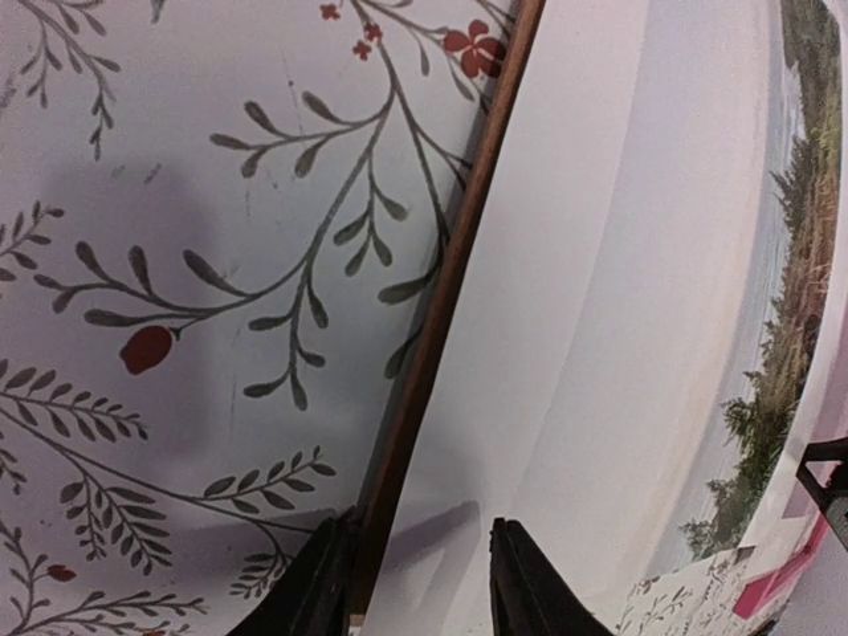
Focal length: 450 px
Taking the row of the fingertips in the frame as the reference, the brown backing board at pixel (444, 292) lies above it.
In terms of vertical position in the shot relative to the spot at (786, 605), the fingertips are further up.
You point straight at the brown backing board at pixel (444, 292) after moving 0.5 cm right and 4.9 cm up.
